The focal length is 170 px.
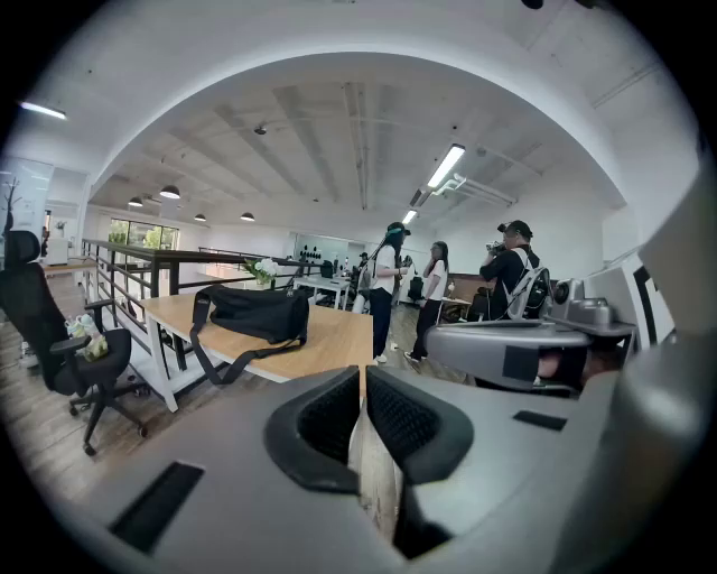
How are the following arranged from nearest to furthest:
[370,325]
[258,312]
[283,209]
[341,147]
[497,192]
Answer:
[258,312], [370,325], [497,192], [341,147], [283,209]

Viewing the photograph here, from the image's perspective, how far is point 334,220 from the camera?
5.672 metres

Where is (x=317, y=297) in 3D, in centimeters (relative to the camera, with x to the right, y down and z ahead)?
(-106.3, 32.3, 419.4)

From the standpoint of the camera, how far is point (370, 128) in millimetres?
2175

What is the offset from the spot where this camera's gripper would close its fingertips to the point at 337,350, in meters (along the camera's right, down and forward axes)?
(-0.089, 0.190, 0.492)

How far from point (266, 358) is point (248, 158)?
519.3 centimetres

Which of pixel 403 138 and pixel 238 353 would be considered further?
pixel 403 138

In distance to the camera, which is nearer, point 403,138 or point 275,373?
point 275,373

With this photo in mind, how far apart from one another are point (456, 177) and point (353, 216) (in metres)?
3.978

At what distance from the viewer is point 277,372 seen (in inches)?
16.42

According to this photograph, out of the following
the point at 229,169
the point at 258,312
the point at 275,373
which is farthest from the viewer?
the point at 229,169

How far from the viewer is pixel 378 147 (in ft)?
9.014

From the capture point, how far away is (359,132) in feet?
7.377

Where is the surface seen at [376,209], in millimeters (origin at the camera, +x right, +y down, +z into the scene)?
(624, -2733, 5766)

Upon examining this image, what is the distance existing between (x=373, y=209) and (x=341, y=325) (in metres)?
5.716

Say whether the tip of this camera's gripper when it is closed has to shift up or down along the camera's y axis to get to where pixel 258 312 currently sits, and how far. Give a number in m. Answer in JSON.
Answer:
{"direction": "down", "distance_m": 0.052}

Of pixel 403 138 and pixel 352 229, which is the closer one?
pixel 403 138

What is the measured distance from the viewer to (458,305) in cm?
354.1

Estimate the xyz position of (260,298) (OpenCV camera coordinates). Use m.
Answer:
(-0.384, 0.054, 0.599)

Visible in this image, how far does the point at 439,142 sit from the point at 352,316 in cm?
318.4

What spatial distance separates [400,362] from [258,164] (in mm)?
5642

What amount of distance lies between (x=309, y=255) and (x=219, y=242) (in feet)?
11.497

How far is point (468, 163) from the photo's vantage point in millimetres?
2167

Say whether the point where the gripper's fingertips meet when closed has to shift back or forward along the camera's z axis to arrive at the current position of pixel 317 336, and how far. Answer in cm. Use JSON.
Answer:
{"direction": "forward", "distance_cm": 57.8}

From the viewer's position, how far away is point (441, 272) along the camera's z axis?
192.2 centimetres

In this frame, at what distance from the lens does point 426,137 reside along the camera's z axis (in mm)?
2184

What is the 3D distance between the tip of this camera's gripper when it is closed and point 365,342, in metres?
0.639
